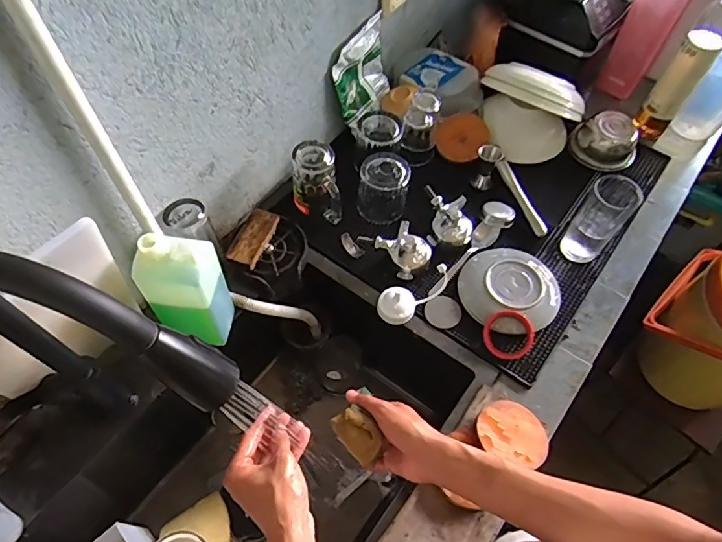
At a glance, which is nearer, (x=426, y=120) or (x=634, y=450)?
(x=426, y=120)

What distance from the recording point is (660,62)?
3.752 ft

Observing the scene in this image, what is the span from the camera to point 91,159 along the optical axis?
557 millimetres

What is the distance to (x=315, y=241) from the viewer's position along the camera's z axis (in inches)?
33.19

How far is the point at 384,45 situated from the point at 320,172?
34.2 centimetres

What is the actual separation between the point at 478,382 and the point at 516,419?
8.0 centimetres

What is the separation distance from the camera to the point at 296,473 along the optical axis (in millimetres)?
477

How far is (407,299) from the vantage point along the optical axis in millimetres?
769

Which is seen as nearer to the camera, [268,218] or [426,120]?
[268,218]

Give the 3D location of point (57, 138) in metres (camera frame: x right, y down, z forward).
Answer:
(-0.320, -0.138, 0.512)

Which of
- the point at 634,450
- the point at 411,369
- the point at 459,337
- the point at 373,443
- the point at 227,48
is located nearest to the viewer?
the point at 373,443

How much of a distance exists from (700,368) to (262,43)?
1.286m

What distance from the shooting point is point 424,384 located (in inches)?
33.53

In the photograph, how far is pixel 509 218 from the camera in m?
0.864

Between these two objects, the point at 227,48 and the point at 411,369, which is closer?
the point at 227,48

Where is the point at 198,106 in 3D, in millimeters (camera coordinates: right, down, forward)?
(-216, -216, 653)

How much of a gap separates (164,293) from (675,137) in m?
1.080

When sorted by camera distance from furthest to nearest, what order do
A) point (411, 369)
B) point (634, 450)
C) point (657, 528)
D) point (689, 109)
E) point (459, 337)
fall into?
point (634, 450) > point (689, 109) > point (411, 369) > point (459, 337) > point (657, 528)

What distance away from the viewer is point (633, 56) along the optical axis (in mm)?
1107

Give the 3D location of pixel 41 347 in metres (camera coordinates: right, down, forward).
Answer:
(-0.334, 0.082, 0.493)

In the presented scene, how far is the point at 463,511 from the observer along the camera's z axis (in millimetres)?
604

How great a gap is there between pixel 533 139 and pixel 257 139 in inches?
21.80

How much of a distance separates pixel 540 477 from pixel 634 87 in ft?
3.494
